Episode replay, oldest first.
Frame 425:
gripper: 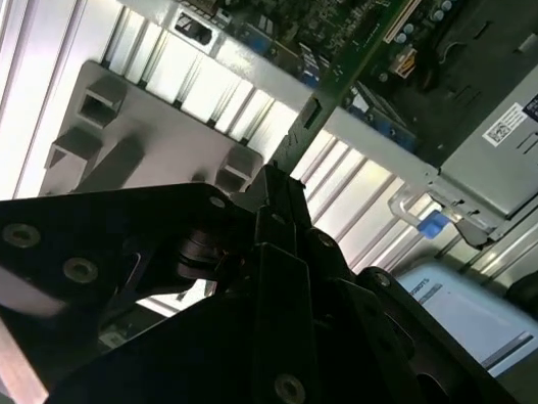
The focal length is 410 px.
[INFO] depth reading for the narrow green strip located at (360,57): 163 millimeters
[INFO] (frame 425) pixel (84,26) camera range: 379 millimeters
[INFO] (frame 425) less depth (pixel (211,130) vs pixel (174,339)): Pixel (174,339)
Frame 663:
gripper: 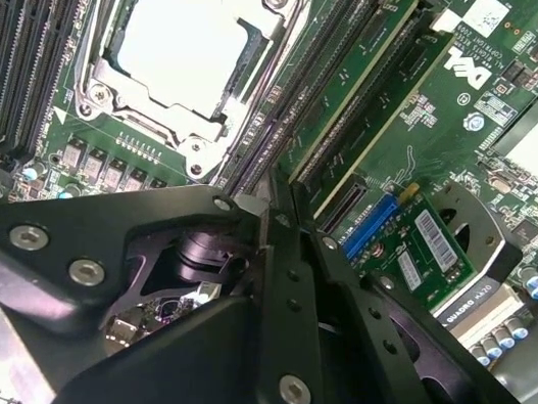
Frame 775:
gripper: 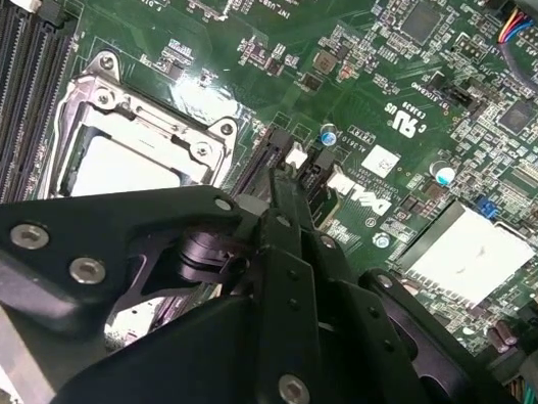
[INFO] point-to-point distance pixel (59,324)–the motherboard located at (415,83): 154 millimeters
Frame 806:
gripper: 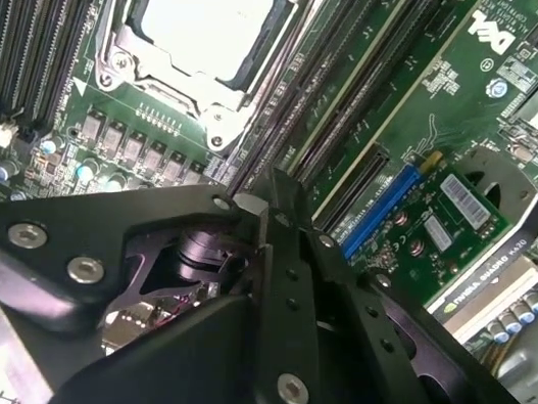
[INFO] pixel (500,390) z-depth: 97 millimeters
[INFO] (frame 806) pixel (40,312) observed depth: 65 millimeters
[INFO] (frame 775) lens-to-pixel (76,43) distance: 161 millimeters
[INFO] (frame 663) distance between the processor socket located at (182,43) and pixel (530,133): 144 millimeters
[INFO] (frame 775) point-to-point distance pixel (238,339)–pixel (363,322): 31 millimeters
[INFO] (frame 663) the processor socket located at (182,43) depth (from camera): 158 millimeters
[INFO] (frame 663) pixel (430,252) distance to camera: 151 millimeters
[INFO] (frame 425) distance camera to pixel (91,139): 423 millimeters
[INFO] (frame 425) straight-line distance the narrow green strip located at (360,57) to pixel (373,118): 128 millimeters
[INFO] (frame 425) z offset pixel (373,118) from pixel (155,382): 224 millimeters
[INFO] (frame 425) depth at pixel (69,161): 441 millimeters
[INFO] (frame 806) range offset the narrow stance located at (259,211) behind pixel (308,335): 59 millimeters
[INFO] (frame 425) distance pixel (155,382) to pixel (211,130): 378 millimeters
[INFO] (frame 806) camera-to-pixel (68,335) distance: 67 millimeters
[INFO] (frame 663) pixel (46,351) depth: 64 millimeters
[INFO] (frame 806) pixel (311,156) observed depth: 192 millimeters
